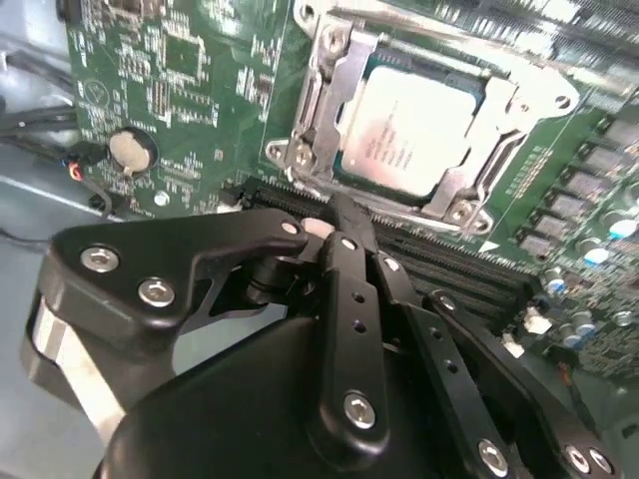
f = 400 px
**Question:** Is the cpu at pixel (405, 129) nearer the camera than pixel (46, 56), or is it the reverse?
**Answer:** the cpu at pixel (405, 129)

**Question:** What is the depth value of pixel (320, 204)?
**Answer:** 0.182 m

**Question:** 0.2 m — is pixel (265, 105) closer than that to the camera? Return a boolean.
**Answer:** true

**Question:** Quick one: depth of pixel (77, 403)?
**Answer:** 0.074 m

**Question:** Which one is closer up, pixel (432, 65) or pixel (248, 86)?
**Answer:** pixel (432, 65)

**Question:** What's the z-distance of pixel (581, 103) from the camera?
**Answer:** 0.137 m

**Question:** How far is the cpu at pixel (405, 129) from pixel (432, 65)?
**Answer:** 0.023 m

